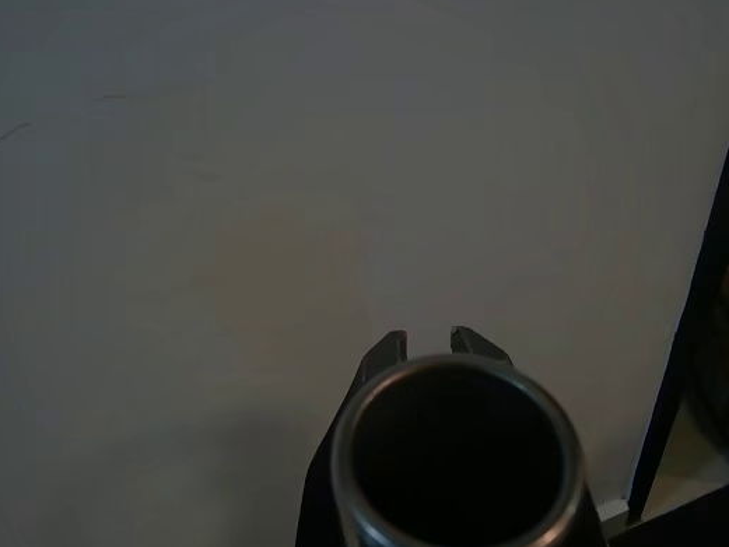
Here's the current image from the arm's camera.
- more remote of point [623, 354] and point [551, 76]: Point [623, 354].
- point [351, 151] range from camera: 305 millimetres.
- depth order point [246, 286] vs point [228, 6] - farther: Point [246, 286].
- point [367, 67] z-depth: 280 millimetres.
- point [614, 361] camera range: 497 millimetres.
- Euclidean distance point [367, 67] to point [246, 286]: 142 millimetres.
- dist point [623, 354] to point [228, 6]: 427 millimetres.
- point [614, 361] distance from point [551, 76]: 296 millimetres.
